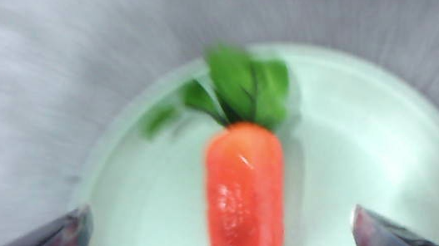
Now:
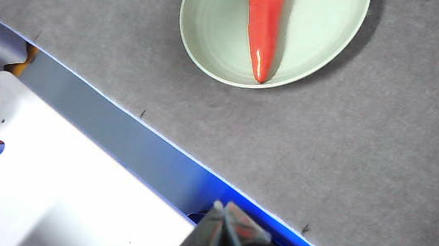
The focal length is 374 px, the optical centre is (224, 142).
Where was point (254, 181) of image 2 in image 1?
out of view
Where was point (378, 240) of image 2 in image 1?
out of view
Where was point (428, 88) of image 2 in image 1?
out of view
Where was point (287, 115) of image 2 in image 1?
out of view
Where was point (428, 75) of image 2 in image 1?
out of view
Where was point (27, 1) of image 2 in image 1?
out of view
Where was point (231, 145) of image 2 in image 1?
out of view
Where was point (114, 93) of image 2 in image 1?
out of view
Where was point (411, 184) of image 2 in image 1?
out of view
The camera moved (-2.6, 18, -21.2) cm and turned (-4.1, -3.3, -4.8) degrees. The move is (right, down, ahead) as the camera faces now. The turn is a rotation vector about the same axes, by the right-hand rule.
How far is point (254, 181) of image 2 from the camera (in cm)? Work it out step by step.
In image 1: out of view, so can't triangulate
Depth by eye ≈ 35.6 cm
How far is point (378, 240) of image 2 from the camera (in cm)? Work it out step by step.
In image 1: out of view, so can't triangulate
Depth by eye ≈ 30.8 cm
